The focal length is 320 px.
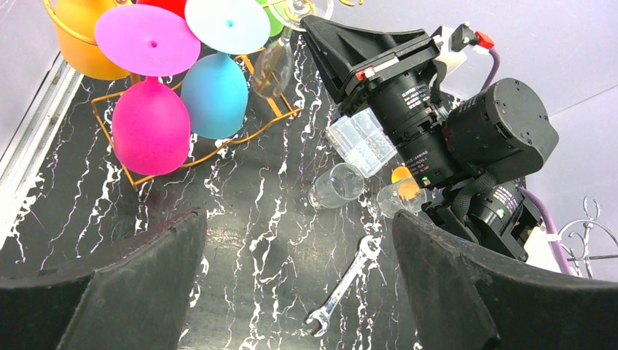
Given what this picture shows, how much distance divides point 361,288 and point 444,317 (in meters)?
0.55

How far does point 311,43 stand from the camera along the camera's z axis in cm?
31.7

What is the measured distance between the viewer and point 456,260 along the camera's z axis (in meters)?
0.09

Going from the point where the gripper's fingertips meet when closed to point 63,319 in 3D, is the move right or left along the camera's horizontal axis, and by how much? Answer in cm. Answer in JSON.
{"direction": "left", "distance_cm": 4.5}

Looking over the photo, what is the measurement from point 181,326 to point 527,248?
11.52 inches

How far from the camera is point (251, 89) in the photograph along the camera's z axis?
0.66 m

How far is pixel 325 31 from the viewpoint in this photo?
30.3cm

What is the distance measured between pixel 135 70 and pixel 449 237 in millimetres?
238

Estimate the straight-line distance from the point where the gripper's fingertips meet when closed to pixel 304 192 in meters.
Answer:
0.48

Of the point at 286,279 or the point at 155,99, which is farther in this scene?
the point at 286,279

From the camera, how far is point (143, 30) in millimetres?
249

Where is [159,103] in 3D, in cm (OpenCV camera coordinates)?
(-14.0, -7.2, 30.7)

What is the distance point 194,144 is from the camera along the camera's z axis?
1.903 ft

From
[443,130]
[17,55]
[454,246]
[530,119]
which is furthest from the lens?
[17,55]

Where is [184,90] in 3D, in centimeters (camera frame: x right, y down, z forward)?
(-13.9, -10.3, 36.6)

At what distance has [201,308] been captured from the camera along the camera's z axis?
507 mm

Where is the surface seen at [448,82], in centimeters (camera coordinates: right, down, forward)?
(39.9, -26.4, 86.1)

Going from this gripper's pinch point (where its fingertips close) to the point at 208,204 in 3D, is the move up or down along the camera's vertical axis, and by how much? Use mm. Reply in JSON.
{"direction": "down", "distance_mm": 29}

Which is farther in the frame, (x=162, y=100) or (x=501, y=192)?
(x=162, y=100)

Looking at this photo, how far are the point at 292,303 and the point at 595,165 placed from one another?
0.82 metres

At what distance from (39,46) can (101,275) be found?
63.8 centimetres

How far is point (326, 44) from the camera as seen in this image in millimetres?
299

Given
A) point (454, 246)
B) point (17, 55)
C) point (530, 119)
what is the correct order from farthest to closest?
point (17, 55) > point (530, 119) > point (454, 246)

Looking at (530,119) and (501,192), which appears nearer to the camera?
(530,119)

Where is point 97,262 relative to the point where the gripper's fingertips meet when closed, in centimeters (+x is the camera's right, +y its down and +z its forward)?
(-5.2, 0.5, -6.7)

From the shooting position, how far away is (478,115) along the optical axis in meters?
0.24

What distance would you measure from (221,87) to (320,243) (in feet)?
1.21
